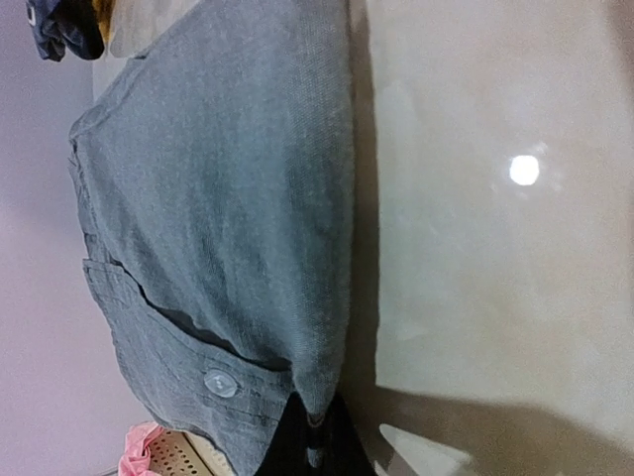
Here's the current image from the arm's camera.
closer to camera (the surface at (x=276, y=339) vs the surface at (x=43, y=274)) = the surface at (x=276, y=339)
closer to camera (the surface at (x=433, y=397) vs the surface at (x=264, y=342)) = the surface at (x=433, y=397)
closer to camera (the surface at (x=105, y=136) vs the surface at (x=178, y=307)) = the surface at (x=178, y=307)
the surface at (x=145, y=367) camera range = 7.4 inches
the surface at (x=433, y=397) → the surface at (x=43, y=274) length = 24.9 inches
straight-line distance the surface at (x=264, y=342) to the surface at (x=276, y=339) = 0.3 inches
